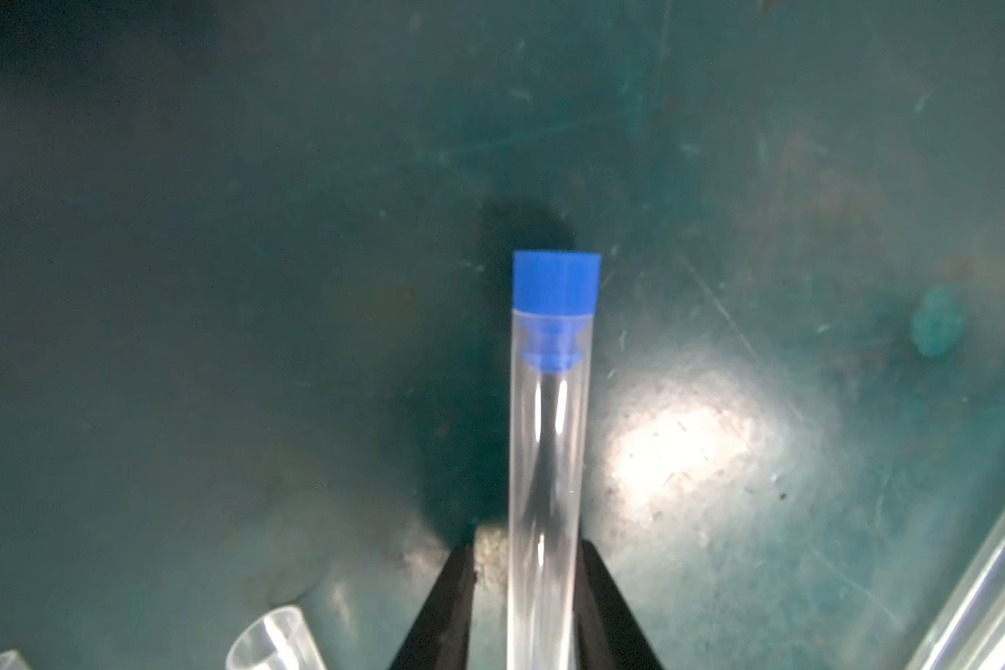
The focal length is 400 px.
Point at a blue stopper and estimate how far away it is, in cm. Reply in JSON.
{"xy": [555, 278], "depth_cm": 6.9}
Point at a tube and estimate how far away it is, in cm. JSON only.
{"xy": [274, 664], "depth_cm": 9.4}
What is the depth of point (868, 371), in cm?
8.5
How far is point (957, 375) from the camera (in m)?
0.086
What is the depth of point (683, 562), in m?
0.095
